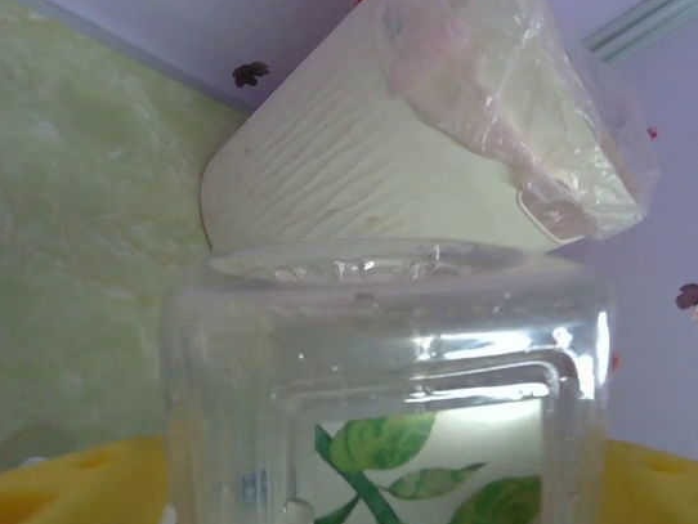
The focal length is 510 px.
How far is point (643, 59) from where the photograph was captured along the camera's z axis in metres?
0.614

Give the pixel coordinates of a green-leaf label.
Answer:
[389,443]

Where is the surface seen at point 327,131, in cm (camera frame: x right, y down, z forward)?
(-1.4, -8.9, 35.2)

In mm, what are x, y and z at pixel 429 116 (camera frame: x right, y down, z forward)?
(49, -87, 305)

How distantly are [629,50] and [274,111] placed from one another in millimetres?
489

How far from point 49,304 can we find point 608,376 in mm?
519

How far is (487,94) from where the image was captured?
28.2 cm

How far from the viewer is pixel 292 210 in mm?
382

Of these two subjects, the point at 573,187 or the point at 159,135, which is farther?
the point at 159,135

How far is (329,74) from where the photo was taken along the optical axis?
35.7 cm

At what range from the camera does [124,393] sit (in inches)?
12.90

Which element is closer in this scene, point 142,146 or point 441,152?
point 441,152

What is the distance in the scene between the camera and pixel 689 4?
579 mm

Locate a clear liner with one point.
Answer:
(523, 83)

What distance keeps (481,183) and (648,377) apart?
0.392 meters

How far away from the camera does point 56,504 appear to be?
0.075m

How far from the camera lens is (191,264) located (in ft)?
1.367

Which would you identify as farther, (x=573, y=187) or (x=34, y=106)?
(x=34, y=106)

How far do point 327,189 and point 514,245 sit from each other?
0.138m
